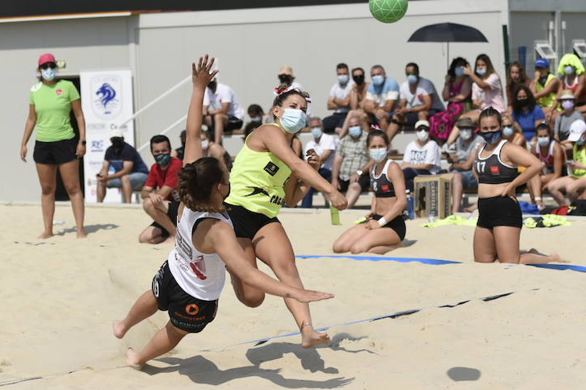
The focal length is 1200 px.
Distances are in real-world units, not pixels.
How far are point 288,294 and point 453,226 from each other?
7093 millimetres

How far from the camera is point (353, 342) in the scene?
21.9 ft

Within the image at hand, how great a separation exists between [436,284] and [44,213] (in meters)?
4.63

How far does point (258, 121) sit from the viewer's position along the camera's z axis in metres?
15.2

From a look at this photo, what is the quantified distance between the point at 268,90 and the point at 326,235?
5559 mm

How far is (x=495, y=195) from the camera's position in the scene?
9.20m

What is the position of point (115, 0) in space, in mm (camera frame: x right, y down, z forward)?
(-3951, -4342, 26963)

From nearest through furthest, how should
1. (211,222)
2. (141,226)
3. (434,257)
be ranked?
1. (211,222)
2. (434,257)
3. (141,226)

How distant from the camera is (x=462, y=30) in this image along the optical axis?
15.0 m

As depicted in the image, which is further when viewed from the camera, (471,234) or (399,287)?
(471,234)

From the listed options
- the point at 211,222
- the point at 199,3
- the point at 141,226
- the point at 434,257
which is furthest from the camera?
the point at 199,3

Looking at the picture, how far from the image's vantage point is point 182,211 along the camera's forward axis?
18.7 ft

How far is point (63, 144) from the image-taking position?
11.5m

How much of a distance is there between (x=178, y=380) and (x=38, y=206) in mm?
9714

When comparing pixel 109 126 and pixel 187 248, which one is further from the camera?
pixel 109 126

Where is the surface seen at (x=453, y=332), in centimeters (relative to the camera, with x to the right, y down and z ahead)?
(90, 77, 673)

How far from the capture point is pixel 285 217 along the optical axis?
13.3m

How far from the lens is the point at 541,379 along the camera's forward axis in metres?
5.68

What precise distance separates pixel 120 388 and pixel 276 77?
37.2ft

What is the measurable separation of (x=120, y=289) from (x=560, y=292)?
3.06 m

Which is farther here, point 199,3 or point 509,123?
point 199,3

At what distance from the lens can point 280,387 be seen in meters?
5.76

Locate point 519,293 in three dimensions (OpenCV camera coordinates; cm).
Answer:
(145, 63, 770)
